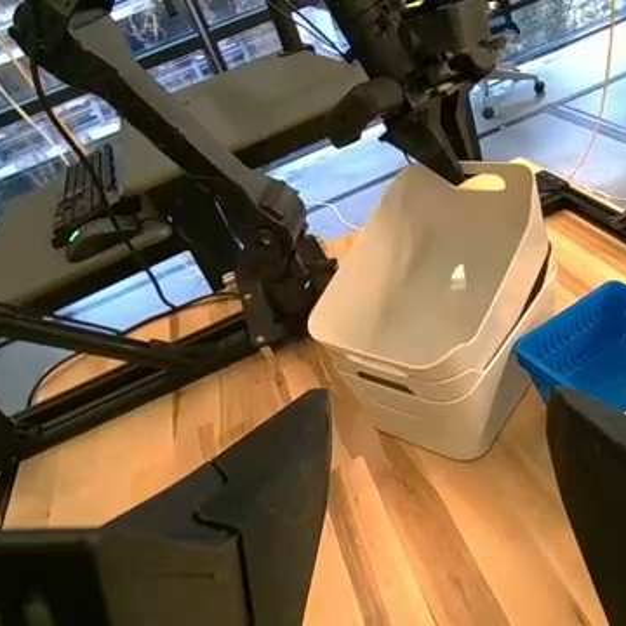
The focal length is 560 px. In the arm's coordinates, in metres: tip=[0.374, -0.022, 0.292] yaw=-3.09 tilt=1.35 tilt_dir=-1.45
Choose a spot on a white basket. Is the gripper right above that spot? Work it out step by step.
White basket: at (425, 296)
Where the gripper would land: below the picture
Error right in the picture: about -0.043 m
Error up in the picture: about 0.383 m
Picture right, in the arm's axes = (cos(yaw), sin(yaw)) = (cos(-3.09), sin(-3.09)) = (-0.999, -0.052)
Picture up, in the arm's axes = (-sin(yaw), cos(yaw)) = (0.052, -0.999)
Move = error right * picture right + error up * picture up = -0.043 * (-0.999, -0.052) + 0.383 * (0.052, -0.999) = (0.063, -0.380) m
New position = tip + move = (0.374, -0.022) + (0.063, -0.380) = (0.437, -0.402) m
Length of the move = sqrt(0.063^2 + (-0.380)^2) = 0.385 m
Lined up (within 0.02 m)? 0.385 >= 0.02, so no
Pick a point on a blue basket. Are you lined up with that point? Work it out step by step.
Blue basket: at (621, 348)
Where the gripper would land: below the picture
Error right in the picture: about 0.120 m
Error up in the picture: about 0.323 m
Picture right, in the arm's axes = (cos(yaw), sin(yaw)) = (cos(-3.09), sin(-3.09)) = (-0.999, -0.052)
Picture up, in the arm's axes = (-sin(yaw), cos(yaw)) = (0.052, -0.999)
Move = error right * picture right + error up * picture up = 0.120 * (-0.999, -0.052) + 0.323 * (0.052, -0.999) = (-0.103, -0.329) m
New position = tip + move = (0.374, -0.022) + (-0.103, -0.329) = (0.271, -0.351) m
Length of the move = sqrt((-0.103)^2 + (-0.329)^2) = 0.345 m
Lined up (within 0.02 m)? 0.345 >= 0.02, so no
